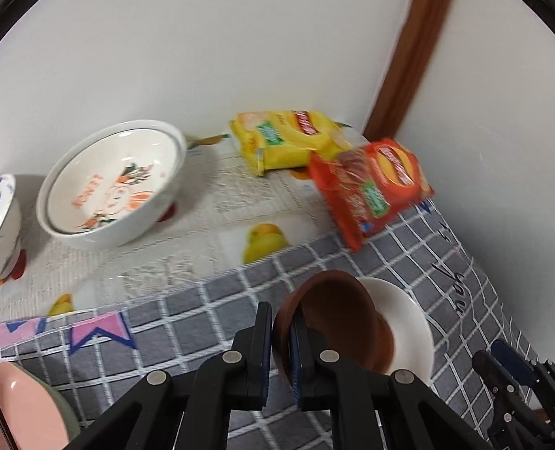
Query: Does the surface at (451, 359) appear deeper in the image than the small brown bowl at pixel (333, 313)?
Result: Yes.
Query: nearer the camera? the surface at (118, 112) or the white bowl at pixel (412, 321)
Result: The white bowl at pixel (412, 321).
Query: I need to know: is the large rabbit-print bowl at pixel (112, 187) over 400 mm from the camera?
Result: No.
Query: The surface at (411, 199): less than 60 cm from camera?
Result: Yes.
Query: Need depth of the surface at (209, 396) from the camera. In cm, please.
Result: 5.3 cm.
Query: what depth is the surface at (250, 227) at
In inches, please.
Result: 10.6 in.
